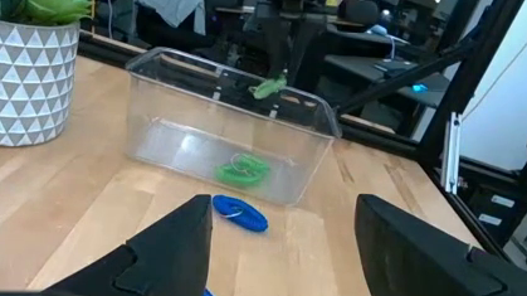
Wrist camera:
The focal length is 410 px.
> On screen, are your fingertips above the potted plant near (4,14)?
No.
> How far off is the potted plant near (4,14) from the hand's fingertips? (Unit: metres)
That's about 0.365 metres.
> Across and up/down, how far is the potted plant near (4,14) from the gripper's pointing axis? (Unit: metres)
The gripper should go 0.230 metres to the left and 0.040 metres up.
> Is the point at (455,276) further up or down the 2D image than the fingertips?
The point at (455,276) is further down in the 2D image.
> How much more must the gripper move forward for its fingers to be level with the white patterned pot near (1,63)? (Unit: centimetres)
That'd be 27.1 centimetres.
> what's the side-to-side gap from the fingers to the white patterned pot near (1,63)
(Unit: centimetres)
Roughly 23.6 centimetres to the left.
